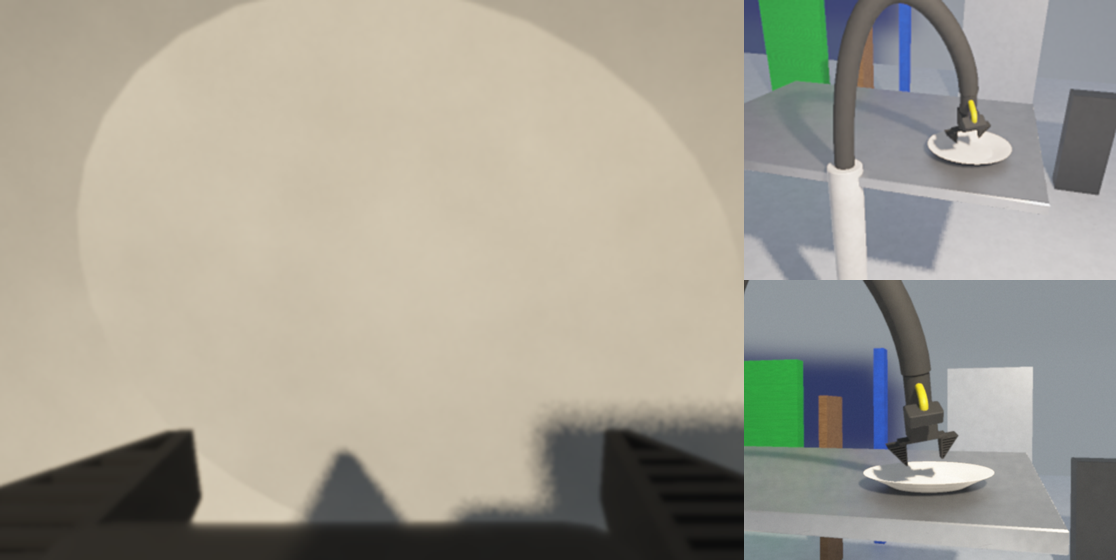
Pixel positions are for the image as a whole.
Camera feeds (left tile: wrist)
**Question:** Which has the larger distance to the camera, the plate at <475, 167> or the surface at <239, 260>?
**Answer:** surface at <239, 260>

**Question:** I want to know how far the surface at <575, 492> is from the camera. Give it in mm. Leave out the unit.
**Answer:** 168

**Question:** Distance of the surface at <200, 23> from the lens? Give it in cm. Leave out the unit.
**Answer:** 12.8

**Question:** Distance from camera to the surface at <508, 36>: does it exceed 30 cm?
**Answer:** No

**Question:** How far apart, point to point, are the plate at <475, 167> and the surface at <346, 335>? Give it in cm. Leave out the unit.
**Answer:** 5.0

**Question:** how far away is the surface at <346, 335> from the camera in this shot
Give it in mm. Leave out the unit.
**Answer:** 159

